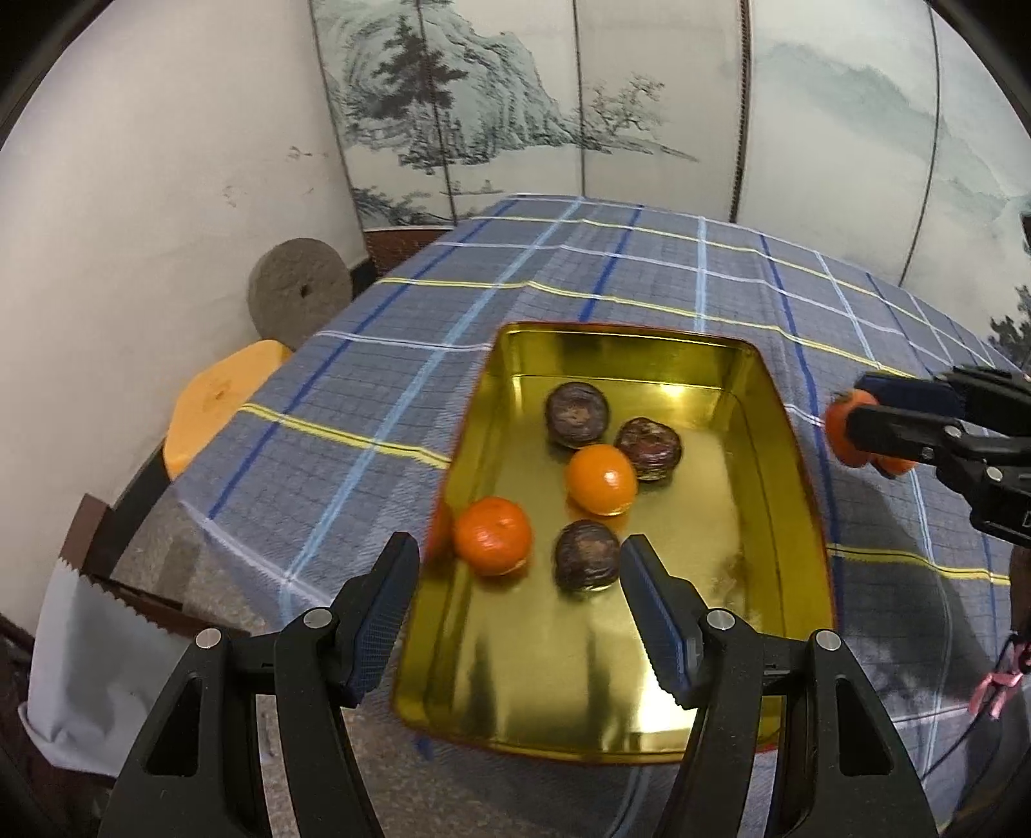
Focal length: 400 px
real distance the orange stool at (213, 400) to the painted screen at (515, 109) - 112.2 cm
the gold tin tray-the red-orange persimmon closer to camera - the red-orange persimmon
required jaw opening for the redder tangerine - 3.7 cm
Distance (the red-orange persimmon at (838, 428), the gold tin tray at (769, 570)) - 8.6 cm
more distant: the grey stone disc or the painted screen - the grey stone disc
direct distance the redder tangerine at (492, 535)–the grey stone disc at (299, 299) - 150.0 cm
